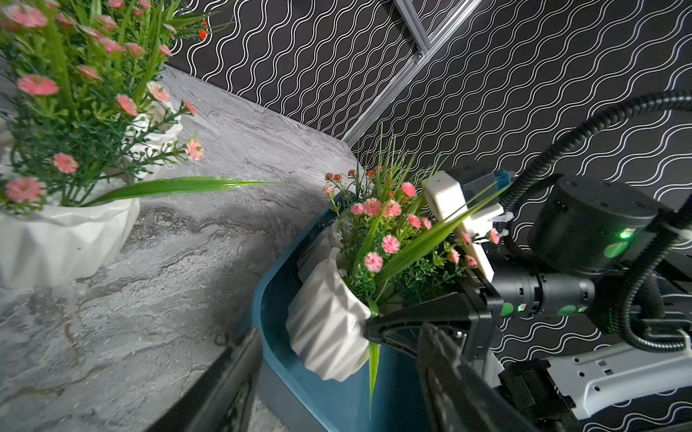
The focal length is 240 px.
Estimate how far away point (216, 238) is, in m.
0.296
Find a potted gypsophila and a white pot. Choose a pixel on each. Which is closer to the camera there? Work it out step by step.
Potted gypsophila: pixel (83, 150), depth ≈ 13.9 cm
White pot: pixel (328, 314), depth ≈ 20.3 cm
Comparison: 13.9 < 20.3
Closer: potted gypsophila
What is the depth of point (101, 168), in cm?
15.4
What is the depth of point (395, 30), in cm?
70.7
